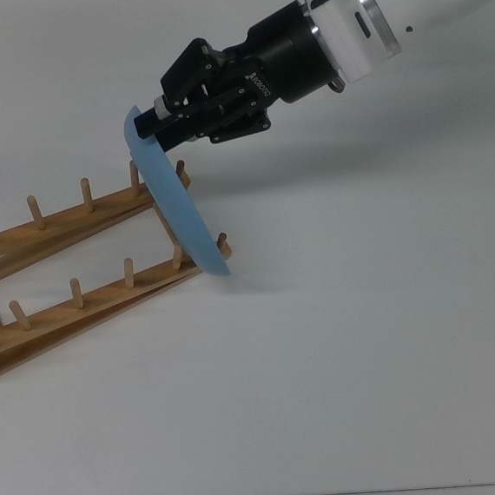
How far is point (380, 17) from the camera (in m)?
0.601
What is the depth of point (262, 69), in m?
0.647
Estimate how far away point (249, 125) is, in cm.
71.3
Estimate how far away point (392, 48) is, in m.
0.615
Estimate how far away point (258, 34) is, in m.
0.639
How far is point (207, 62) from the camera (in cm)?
62.1
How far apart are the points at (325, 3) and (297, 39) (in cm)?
5.8
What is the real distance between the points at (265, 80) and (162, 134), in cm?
11.0
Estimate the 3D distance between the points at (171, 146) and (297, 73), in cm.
13.9
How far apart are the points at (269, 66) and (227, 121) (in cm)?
7.7
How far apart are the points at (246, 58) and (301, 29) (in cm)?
5.0
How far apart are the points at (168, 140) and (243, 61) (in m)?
0.113
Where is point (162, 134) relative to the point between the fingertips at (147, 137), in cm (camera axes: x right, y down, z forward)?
1.4, -0.4, 1.1
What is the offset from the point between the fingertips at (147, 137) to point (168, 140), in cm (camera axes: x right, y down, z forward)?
1.9, 0.2, 0.6
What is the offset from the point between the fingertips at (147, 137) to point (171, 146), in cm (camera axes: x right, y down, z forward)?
2.2, 0.8, 0.3
